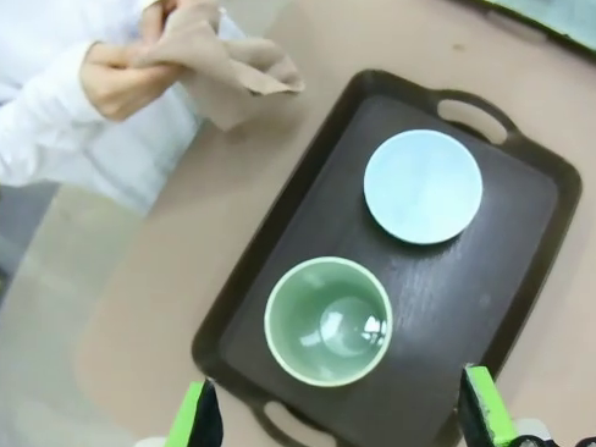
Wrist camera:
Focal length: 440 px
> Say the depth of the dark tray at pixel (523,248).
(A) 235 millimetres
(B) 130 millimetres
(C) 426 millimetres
(C) 426 millimetres
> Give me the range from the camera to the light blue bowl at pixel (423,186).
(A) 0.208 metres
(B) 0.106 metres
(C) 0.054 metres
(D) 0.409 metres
(D) 0.409 metres
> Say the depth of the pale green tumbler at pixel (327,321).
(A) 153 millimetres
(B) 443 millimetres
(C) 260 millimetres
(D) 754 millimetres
(B) 443 millimetres
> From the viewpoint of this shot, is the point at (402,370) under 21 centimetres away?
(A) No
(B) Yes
(A) No
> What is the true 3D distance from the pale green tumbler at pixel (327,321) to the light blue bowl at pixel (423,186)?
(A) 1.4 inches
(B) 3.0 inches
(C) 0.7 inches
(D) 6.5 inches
(D) 6.5 inches
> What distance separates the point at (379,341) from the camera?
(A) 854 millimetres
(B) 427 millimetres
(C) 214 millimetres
(B) 427 millimetres
